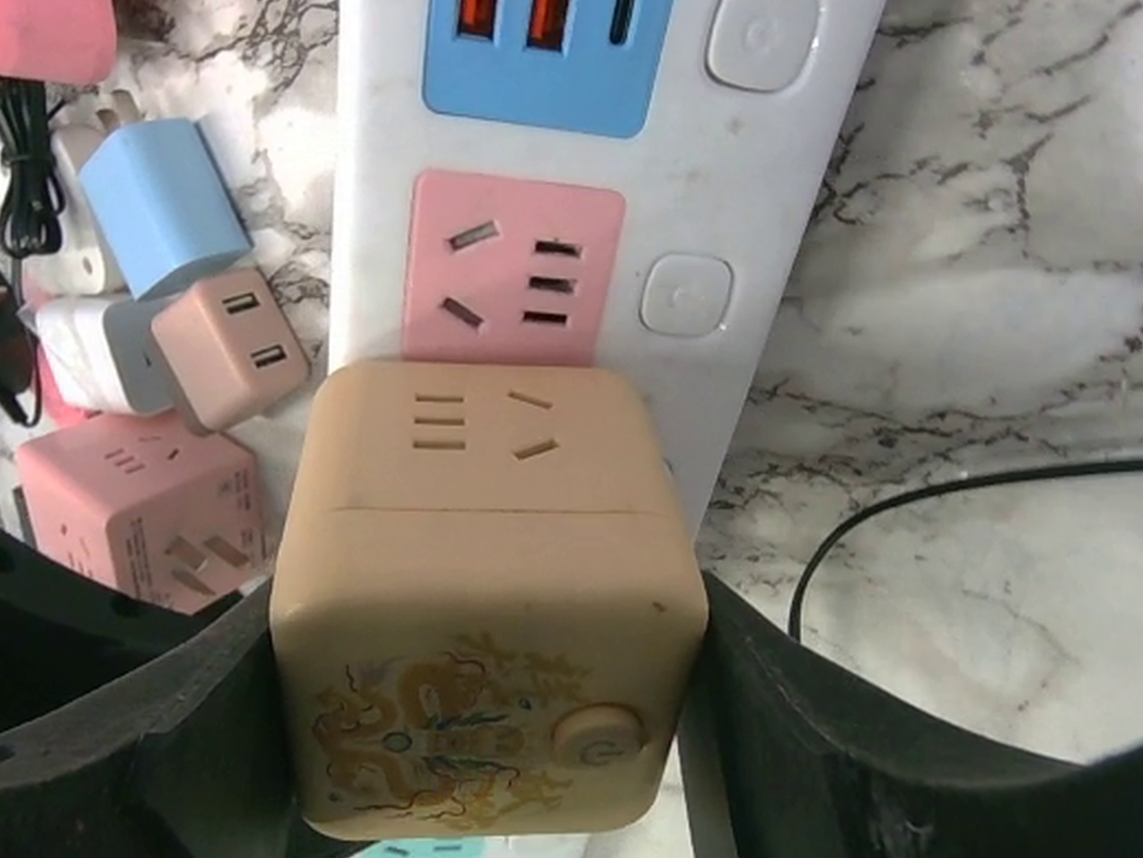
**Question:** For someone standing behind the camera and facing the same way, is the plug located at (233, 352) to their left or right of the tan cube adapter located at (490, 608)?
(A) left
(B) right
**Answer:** A

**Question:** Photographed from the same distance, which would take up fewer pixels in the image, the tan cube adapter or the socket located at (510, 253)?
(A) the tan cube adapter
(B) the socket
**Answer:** B

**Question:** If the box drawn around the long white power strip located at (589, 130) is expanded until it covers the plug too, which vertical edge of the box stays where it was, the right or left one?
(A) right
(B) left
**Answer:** A

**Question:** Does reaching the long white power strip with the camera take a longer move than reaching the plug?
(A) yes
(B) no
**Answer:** B

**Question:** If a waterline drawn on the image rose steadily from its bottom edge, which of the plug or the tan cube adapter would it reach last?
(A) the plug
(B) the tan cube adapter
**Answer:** A

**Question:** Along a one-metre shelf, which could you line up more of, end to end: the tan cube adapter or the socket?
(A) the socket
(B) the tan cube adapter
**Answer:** A

